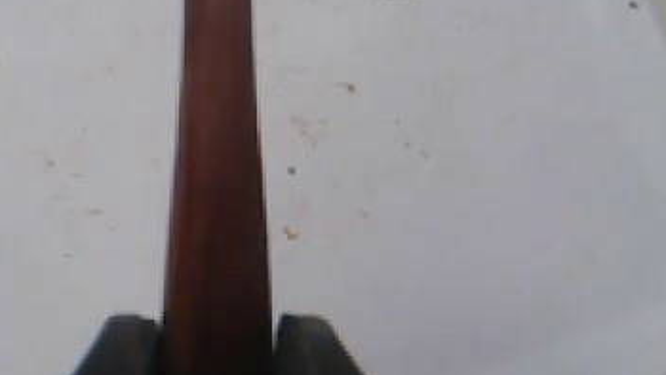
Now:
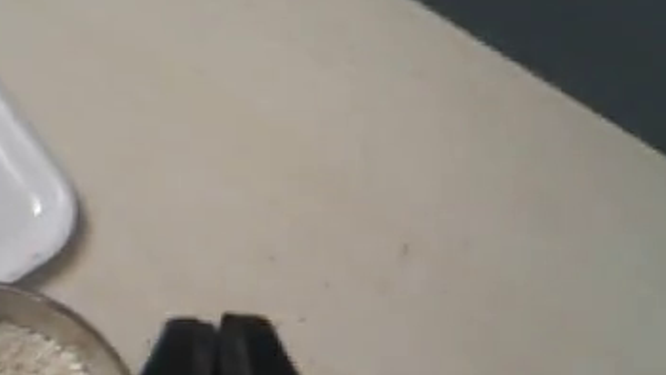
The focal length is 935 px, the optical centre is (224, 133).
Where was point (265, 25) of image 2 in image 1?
out of view
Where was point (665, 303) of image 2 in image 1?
out of view
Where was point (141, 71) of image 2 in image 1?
out of view
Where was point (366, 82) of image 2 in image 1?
out of view
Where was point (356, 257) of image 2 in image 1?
out of view
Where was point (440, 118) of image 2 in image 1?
out of view
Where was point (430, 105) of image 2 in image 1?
out of view
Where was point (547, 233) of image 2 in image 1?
out of view
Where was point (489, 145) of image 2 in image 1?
out of view
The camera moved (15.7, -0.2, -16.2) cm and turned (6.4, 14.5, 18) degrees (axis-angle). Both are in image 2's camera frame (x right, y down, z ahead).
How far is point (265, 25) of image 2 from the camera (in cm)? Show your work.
In image 1: out of view, so can't triangulate
Depth by eye ≈ 56.3 cm
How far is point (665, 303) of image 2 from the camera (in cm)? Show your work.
In image 1: out of view, so can't triangulate
Depth by eye ≈ 56.3 cm
